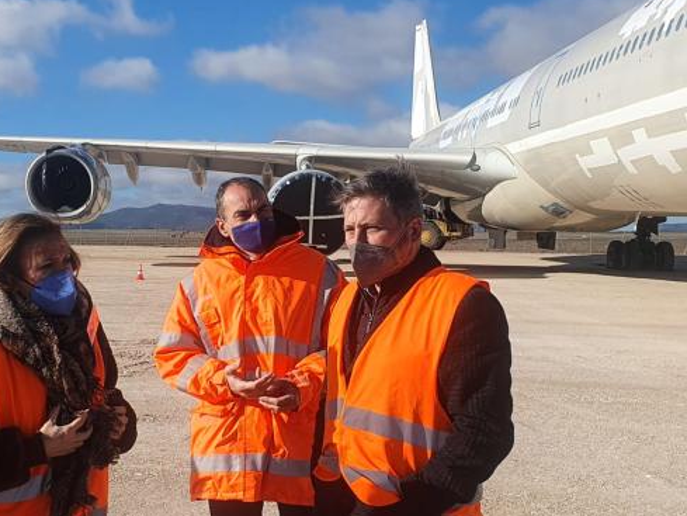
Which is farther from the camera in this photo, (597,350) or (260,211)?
(597,350)

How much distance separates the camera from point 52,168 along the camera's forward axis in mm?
12058

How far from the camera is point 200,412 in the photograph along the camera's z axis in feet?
8.16

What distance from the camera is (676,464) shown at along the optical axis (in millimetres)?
4440

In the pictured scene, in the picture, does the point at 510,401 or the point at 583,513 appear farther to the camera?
the point at 583,513

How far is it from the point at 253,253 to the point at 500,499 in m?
1.94

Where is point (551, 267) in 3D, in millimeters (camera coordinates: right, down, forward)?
(4703, 212, 18925)

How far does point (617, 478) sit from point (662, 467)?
0.37m

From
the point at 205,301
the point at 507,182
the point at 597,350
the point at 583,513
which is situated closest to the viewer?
the point at 205,301

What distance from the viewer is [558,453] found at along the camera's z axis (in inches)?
177

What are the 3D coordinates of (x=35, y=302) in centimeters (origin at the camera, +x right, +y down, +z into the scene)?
(-81, 12, 194)

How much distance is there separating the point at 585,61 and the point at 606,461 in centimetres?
957

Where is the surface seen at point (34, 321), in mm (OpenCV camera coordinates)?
(-799, 165, 1899)

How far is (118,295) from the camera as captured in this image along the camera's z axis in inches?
423

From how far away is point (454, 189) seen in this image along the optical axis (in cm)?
1518

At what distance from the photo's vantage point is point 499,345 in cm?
190

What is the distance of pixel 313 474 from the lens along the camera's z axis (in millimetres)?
2300

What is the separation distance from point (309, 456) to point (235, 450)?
0.24m

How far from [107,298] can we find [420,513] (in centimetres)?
912

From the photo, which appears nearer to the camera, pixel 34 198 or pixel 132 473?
pixel 132 473

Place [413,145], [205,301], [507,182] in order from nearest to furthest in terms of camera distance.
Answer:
[205,301] < [507,182] < [413,145]

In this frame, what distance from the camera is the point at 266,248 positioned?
2.61m

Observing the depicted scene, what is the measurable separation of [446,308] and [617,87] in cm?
1028
